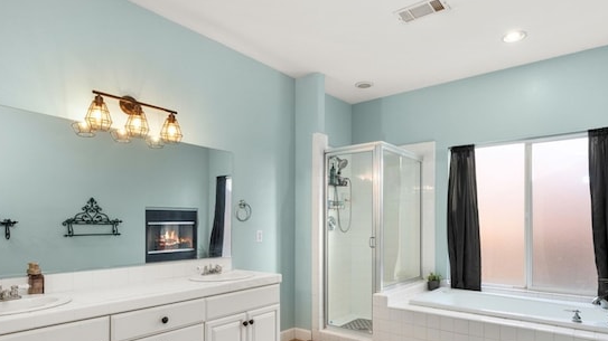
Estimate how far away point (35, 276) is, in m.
2.090
